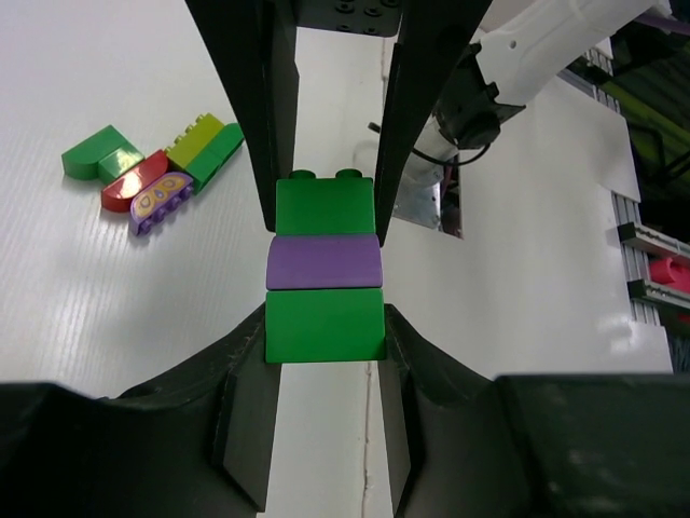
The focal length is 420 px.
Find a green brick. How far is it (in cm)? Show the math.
Position in the image: (313, 324)
Endpoints: (267, 327), (383, 324)
Size in the image = √((383 − 267)² + (327 − 324)²) = 116 px
Physical size ≈ 3.2 cm
Depth = focal length × physical size / size in the image = 420 × 3.2 / 116 = 11.6 cm
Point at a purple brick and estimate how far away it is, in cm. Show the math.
Position in the image: (303, 261)
Endpoints: (268, 263), (381, 260)
Size in the image = √((381 − 268)² + (263 − 260)²) = 113 px
Physical size ≈ 3.2 cm
Depth = focal length × physical size / size in the image = 420 × 3.2 / 113 = 11.9 cm
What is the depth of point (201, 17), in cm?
10.6
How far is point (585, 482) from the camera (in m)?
0.03
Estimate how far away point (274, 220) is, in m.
0.16
